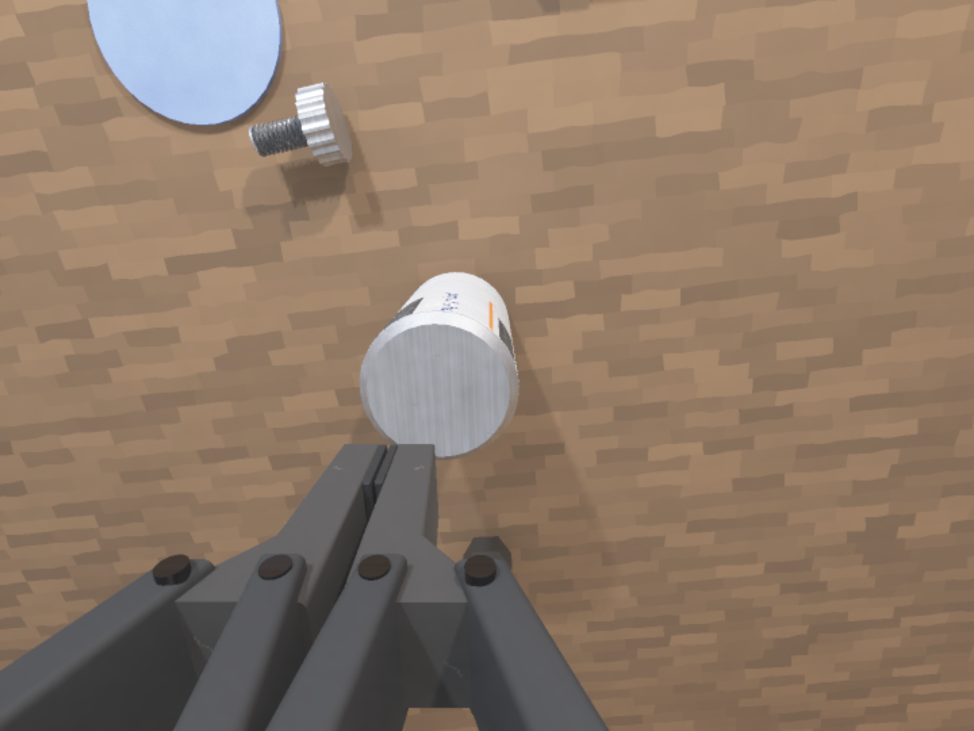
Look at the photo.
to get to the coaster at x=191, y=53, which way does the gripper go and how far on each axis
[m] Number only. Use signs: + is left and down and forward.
(0.141, -0.137, 0.201)
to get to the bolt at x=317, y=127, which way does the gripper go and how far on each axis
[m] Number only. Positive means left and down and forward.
(0.066, -0.096, 0.167)
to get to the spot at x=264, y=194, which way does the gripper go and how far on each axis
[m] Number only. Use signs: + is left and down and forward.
(0.114, -0.065, 0.204)
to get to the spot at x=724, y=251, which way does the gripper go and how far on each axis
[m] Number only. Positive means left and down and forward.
(-0.165, -0.032, 0.207)
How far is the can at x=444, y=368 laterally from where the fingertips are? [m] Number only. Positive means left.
-0.004
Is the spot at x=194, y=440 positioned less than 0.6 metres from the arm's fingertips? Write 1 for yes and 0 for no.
1
